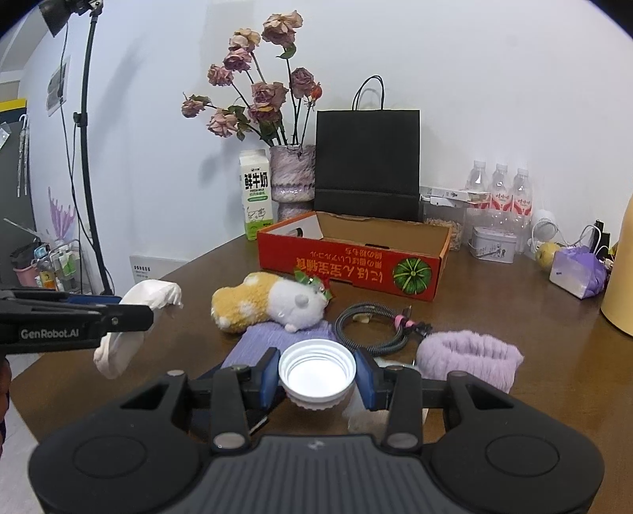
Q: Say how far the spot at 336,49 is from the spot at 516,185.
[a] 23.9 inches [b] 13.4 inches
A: a
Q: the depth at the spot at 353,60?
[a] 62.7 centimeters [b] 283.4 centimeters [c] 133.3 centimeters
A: a
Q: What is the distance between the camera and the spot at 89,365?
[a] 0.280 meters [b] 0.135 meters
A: a
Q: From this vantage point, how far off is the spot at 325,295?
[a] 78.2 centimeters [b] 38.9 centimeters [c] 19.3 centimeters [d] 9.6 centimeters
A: b
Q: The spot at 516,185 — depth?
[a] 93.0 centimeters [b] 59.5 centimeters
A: b
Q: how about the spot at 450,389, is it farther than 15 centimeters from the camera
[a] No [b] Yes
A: a
